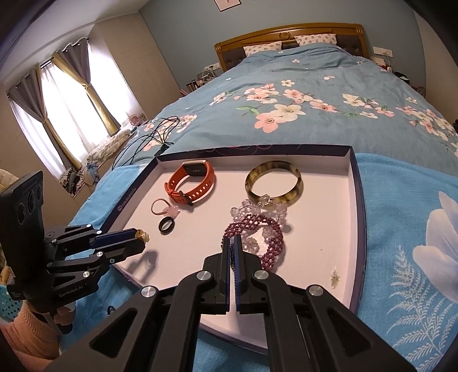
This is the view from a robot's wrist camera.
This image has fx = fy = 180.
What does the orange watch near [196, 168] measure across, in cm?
Somewhere near 6.5 cm.
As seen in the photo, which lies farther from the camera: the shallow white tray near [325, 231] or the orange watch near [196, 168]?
Probably the orange watch.
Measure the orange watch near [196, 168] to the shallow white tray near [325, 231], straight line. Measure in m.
It's about 0.175 m.
